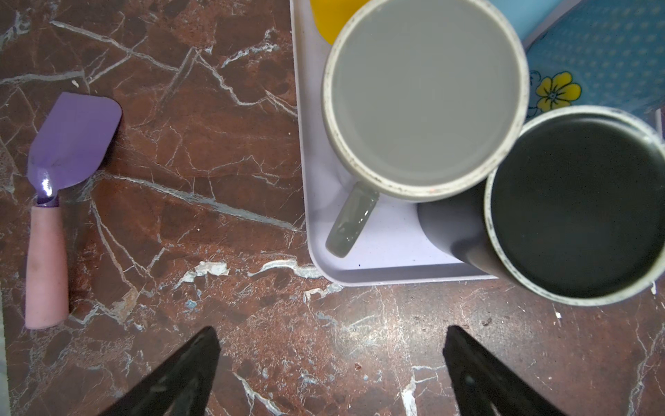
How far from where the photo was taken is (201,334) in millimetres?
87

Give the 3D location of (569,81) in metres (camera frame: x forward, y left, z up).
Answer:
(0.134, -0.137, 0.068)

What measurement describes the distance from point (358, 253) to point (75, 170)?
0.845 feet

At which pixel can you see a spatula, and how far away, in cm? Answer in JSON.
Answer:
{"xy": [72, 144], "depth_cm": 20.8}

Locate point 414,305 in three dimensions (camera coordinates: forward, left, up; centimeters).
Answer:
(20.0, -7.1, -7.9)

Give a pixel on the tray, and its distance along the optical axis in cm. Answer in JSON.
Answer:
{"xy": [378, 266], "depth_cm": 20.2}

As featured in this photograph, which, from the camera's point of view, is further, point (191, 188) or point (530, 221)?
point (191, 188)

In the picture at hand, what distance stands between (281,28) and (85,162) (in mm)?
207

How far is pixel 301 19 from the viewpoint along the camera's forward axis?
8.19 inches

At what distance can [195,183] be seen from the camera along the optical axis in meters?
0.22

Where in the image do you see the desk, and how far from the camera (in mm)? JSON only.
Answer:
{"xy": [215, 180], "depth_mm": 215}

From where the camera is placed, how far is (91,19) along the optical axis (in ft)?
0.74

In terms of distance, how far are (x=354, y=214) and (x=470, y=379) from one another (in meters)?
0.07

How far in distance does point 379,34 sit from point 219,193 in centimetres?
18.1

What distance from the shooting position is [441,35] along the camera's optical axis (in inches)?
3.43

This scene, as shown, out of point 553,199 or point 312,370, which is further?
point 312,370

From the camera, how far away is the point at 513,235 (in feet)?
0.33

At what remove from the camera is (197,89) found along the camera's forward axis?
8.51 inches

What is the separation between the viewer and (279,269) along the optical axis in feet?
0.69

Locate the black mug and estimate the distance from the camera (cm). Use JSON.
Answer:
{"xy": [576, 205], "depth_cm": 10.0}

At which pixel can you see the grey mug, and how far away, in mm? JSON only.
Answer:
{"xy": [424, 97], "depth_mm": 88}

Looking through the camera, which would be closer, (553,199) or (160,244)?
(553,199)
